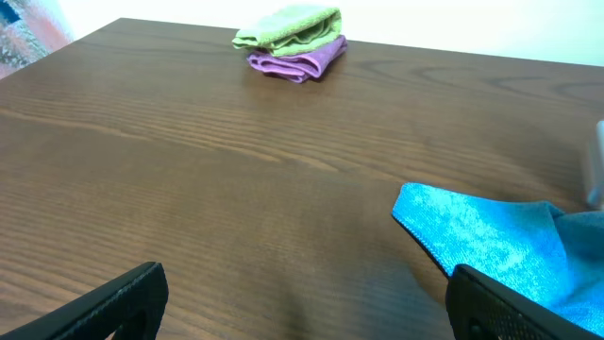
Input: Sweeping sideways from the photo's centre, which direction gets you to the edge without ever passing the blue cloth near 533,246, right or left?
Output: left
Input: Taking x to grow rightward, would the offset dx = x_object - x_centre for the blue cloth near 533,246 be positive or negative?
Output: positive
